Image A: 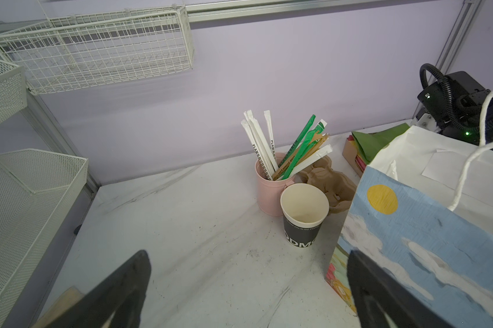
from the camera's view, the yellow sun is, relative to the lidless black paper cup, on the right.
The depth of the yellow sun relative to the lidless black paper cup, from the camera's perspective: closer.
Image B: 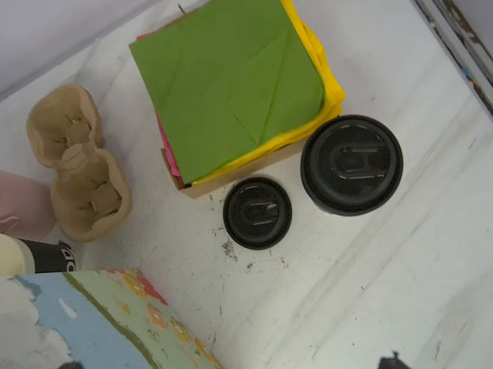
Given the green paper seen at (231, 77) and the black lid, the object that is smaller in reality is the black lid.
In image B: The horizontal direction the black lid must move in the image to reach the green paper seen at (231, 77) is left.
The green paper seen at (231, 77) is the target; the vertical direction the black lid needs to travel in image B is up.
